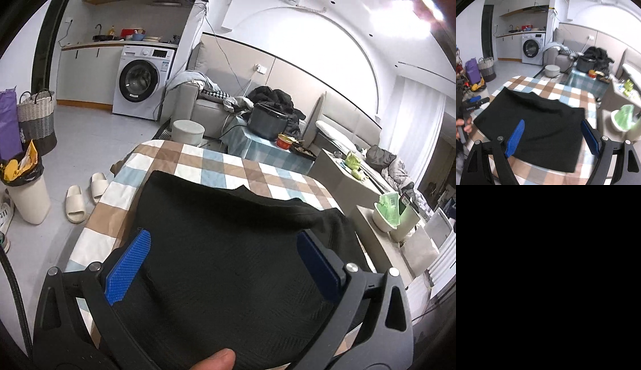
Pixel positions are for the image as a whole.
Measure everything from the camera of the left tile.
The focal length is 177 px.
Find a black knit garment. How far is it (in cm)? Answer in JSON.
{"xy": [228, 255], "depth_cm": 29.2}
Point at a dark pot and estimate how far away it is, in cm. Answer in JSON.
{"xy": [268, 125], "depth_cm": 127.2}
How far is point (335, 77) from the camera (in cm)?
220.1
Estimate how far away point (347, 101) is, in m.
2.391
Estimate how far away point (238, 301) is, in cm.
22.5
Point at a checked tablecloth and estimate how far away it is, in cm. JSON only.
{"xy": [216, 168], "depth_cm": 55.2}
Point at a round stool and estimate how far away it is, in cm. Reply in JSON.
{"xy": [187, 132], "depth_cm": 152.9}
